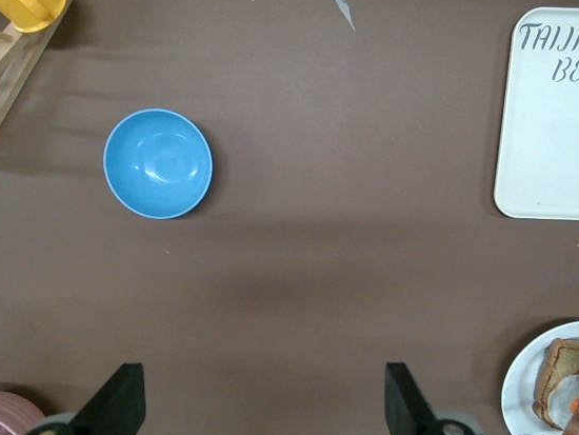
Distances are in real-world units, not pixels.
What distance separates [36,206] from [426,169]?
0.53 m

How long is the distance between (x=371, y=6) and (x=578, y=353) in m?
0.52

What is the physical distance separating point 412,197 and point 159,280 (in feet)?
1.21

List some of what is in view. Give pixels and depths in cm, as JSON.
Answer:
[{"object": "plate", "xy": [528, 377], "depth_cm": 57.2}]

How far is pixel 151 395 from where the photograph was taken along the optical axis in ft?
2.00

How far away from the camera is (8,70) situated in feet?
1.69

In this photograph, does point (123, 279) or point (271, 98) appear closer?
point (271, 98)

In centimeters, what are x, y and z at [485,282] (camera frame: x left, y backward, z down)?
(-27.2, -56.2, 9.1)

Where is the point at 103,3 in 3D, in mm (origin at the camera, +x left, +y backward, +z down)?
(235, -512, -270)

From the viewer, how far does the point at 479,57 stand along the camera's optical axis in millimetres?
509

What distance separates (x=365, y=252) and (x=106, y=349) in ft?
1.32

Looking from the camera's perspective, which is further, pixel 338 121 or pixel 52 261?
pixel 52 261

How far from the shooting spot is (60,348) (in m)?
0.60

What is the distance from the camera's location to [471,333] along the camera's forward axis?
576 mm

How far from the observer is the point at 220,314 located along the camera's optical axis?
0.58 m

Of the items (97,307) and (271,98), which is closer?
(271,98)

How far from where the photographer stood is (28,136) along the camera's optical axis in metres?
0.55

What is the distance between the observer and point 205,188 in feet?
1.66
